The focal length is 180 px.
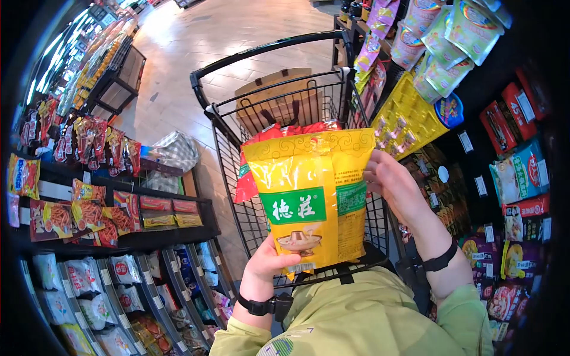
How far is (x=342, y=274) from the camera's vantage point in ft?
1.364

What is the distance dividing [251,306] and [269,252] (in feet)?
0.440

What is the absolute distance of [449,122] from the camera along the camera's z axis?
35.5 cm

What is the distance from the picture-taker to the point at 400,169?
218 mm

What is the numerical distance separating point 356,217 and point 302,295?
0.984 ft

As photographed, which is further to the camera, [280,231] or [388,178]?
[280,231]

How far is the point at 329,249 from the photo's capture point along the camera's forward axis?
0.885ft

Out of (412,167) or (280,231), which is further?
(412,167)

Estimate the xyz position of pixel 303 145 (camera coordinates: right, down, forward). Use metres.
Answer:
(0.021, -0.045, 0.228)

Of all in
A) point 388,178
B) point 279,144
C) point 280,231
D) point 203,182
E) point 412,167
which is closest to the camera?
point 388,178

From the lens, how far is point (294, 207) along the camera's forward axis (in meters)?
0.241

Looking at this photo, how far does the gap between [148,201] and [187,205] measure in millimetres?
347

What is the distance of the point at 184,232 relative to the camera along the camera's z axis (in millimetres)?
1129

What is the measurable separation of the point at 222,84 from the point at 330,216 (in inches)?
91.58

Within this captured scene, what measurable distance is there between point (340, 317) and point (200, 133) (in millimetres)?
1870

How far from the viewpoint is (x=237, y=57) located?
1.348 feet

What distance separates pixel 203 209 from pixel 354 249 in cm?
139.0

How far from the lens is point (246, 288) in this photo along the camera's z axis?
1.038 feet

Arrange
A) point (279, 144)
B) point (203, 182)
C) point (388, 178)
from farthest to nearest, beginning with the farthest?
point (203, 182) > point (279, 144) > point (388, 178)

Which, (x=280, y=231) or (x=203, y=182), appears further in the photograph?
(x=203, y=182)

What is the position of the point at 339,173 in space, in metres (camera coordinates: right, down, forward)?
(0.068, -0.010, 0.227)

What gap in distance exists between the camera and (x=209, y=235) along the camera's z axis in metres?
1.328

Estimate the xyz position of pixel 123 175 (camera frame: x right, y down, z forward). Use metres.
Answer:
(-0.851, -0.030, 0.670)
